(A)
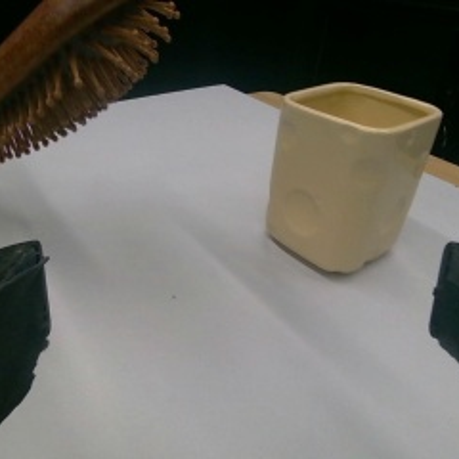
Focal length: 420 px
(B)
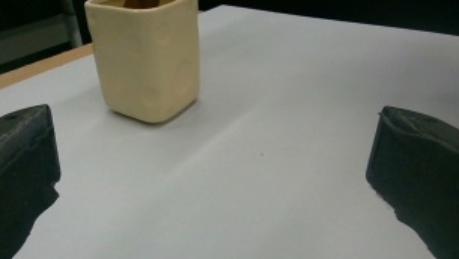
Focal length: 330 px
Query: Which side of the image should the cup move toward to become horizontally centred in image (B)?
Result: right
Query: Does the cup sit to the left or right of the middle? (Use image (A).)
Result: right
